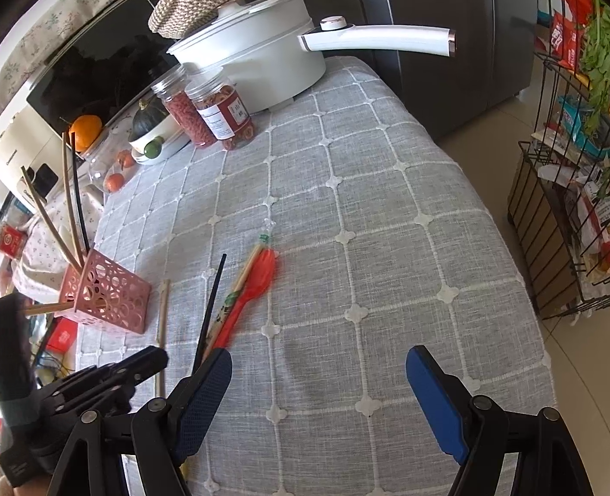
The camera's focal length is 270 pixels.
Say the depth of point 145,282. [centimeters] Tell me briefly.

From the viewpoint of this photo, point 145,282 is 28.2 cm away.

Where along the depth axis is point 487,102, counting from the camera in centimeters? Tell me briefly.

From where the picture was taken, point 487,102 is about 59.2 cm away.

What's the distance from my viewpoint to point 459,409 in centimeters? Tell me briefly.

From the viewpoint of this photo, point 459,409 is 6.0 cm away.

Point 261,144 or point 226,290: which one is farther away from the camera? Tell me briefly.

Of point 261,144 and point 226,290, the one sitting further away is point 261,144.

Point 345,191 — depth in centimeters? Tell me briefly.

The depth of point 345,191 is 25.5 cm.

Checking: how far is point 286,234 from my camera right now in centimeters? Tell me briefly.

The depth of point 286,234 is 25.4 cm.

